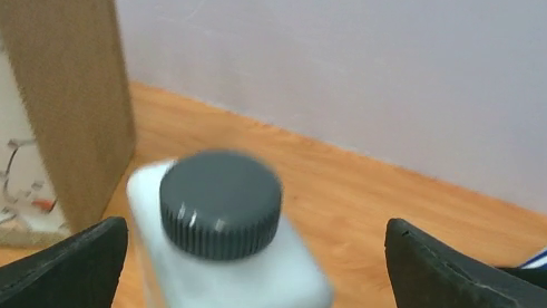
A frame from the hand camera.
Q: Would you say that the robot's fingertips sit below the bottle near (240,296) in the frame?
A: No.
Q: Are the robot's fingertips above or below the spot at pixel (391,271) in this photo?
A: In the photo, the robot's fingertips are above the spot at pixel (391,271).
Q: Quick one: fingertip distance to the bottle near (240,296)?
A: Looks like 3.8 centimeters.
